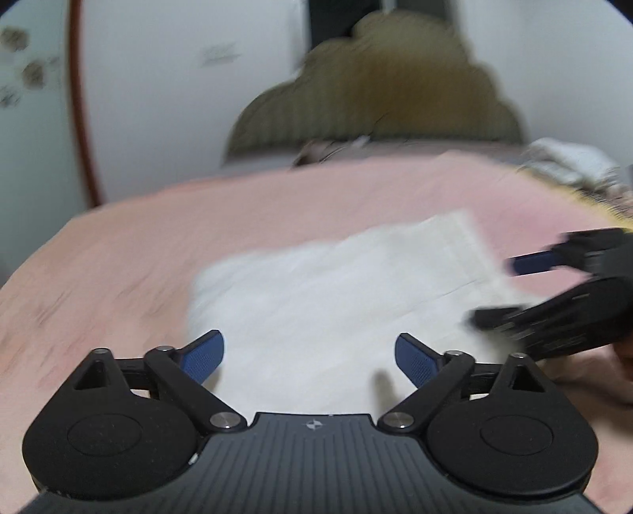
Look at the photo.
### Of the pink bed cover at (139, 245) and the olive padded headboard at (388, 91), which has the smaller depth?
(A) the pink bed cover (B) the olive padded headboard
A

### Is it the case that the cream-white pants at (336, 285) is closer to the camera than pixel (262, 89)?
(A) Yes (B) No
A

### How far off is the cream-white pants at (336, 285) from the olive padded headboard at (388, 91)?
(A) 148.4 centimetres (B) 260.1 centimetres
A

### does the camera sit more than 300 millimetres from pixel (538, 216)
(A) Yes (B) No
A

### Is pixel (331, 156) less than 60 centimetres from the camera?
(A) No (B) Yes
A

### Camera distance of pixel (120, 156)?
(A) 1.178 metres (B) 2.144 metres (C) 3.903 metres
A

